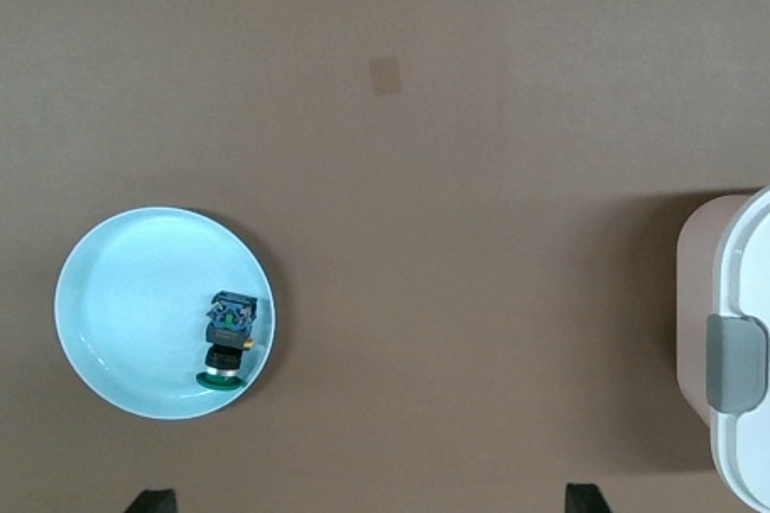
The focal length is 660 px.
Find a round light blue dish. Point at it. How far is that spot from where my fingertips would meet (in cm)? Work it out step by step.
Where the fingertips would meet: pixel (376, 497), depth: about 16.4 cm
Round light blue dish: pixel (139, 280), depth: about 56.1 cm
Forward = object depth - fingertip depth = 56.1 - 16.4 = 39.7 cm
Right of the fingertips: about -22.9 cm
Down from the fingertips: about -3.6 cm
Distance = sqrt(forward^2 + right^2 + down^2) = sqrt(39.7^2 + (-22.9)^2 + (-3.6)^2) = 46.0 cm
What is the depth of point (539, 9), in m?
0.53
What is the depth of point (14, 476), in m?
0.59
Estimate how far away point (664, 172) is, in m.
0.55
